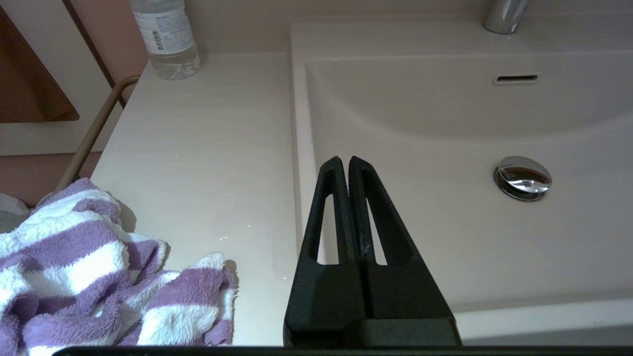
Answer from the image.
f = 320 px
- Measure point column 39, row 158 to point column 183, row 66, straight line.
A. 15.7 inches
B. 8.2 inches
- A. 15.7 inches
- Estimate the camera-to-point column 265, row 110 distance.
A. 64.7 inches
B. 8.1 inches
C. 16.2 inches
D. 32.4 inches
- C. 16.2 inches
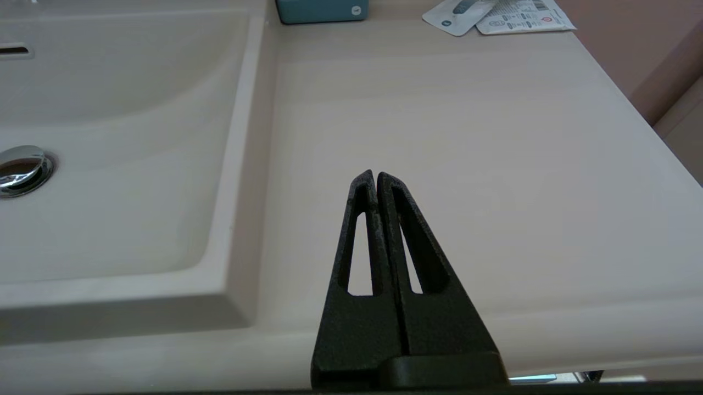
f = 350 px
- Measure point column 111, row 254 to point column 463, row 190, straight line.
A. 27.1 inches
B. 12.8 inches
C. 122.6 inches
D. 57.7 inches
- B. 12.8 inches
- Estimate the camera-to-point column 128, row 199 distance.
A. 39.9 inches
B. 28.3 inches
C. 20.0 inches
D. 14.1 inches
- D. 14.1 inches
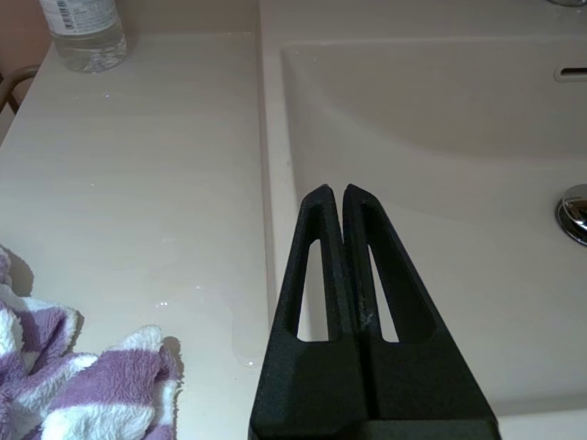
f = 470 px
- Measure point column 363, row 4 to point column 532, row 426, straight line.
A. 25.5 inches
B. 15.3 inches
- B. 15.3 inches
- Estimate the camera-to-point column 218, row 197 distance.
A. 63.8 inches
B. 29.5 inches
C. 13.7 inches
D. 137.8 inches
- C. 13.7 inches
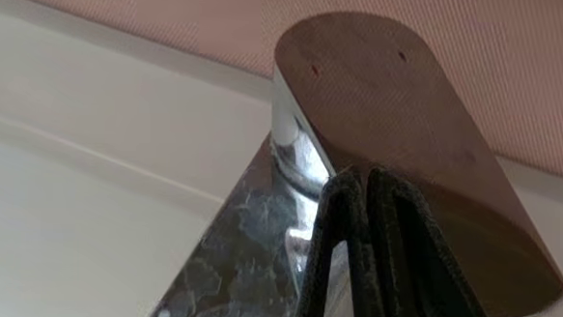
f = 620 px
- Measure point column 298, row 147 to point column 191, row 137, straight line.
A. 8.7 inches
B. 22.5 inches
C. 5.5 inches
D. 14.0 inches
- C. 5.5 inches
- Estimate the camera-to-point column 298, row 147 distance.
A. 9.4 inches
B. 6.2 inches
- B. 6.2 inches
